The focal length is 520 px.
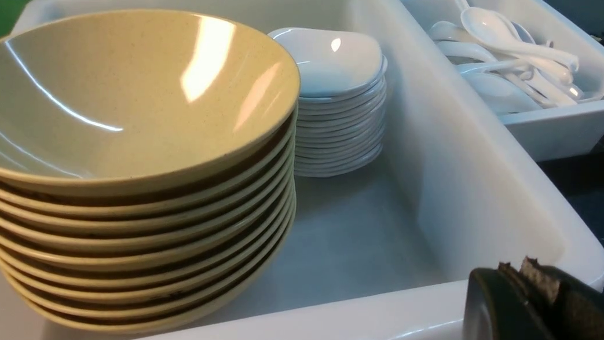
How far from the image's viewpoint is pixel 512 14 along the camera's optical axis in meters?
0.696

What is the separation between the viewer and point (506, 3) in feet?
2.294

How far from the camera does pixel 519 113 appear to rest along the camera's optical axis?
0.525m

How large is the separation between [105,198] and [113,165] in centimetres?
12.9

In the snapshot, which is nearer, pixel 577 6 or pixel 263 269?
pixel 263 269

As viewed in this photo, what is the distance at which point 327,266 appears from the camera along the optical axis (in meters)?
0.455

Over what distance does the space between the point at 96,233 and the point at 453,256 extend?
0.272 m

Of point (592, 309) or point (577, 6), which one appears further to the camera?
point (577, 6)

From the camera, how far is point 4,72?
0.364 metres

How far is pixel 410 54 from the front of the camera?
48.1cm

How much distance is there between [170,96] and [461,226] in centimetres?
25.2

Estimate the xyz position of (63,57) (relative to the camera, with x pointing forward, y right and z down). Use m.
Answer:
(0.401, -0.180, -0.085)

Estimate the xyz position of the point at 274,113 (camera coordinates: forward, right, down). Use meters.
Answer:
(0.350, -0.018, -0.038)

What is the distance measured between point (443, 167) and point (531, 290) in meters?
0.326

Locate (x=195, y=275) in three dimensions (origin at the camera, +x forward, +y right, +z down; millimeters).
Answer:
(316, -64, 64)

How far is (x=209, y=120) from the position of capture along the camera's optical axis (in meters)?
0.412

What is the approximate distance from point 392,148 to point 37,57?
0.327 m

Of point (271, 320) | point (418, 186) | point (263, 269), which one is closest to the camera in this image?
point (271, 320)

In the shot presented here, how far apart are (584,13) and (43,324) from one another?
769mm

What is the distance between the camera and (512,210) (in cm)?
32.7

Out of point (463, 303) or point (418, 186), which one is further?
point (418, 186)

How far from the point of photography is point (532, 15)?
2.180 feet

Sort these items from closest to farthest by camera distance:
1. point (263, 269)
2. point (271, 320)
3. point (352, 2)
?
point (271, 320) → point (263, 269) → point (352, 2)
